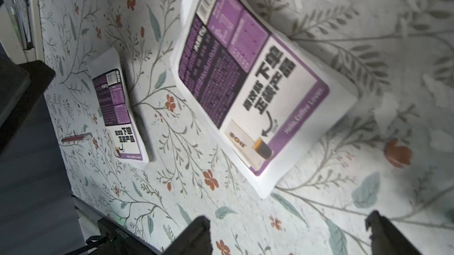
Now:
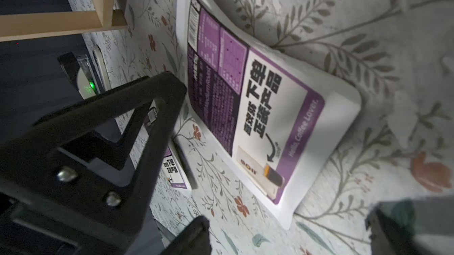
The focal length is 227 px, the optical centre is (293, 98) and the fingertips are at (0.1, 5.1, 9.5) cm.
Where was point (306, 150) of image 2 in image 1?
[301, 129]
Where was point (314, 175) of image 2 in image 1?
[303, 151]
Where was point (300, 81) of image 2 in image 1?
[312, 72]
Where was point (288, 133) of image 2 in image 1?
[289, 112]
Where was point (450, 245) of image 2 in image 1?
[401, 206]
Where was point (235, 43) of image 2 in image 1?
[257, 27]
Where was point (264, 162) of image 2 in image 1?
[257, 136]
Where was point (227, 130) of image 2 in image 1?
[222, 103]
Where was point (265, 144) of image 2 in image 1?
[263, 120]
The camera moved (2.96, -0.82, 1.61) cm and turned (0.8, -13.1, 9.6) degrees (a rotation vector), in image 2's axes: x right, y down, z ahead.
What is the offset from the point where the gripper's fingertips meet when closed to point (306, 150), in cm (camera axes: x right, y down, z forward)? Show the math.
Same point in image 1: (301, 129)
Lens distortion: small
With the camera's turn undone = (301, 129) rotated by (-0.8, 13.1, -9.6) degrees = (360, 127)
Disparity in x = 360 - 306 = 54 px
Pixels from centre = 360 - 293 = 67 px
Depth = (focal length · move right - pixels from centre · move ahead) / disparity = (227 · 2.96 - 67 · 1.61) / 54 = (671.92 - 107.87) / 54 = 564.05 / 54 = 10.4 cm
Right of the camera ≈ 0.6 cm
Down from the camera ≈ 2.2 cm
Offset = (right, down, depth) - fingertips = (0.6, 2.2, 10.4) - (0.1, 5.1, 9.5) = (0.5, -2.9, 0.9) cm
Between the fingers? no
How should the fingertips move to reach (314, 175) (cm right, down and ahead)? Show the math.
Same point in image 1: (303, 151)
Lens distortion: small
With the camera's turn undone = (303, 151) rotated by (-0.8, 13.1, -9.6) degrees = (366, 150)
Disparity in x = 366 - 314 = 52 px
Pixels from centre = 366 - 293 = 73 px
Depth = (focal length · move right - pixels from centre · move ahead) / disparity = (227 · 2.96 - 73 · 1.61) / 52 = (671.92 - 117.53) / 52 = 554.39 / 52 = 10.7 cm
Right of the camera ≈ 1.0 cm
Down from the camera ≈ 3.4 cm
Offset = (right, down, depth) - fingertips = (1.0, 3.4, 10.7) - (0.1, 5.1, 9.5) = (0.9, -1.7, 1.2) cm
Between the fingers? no
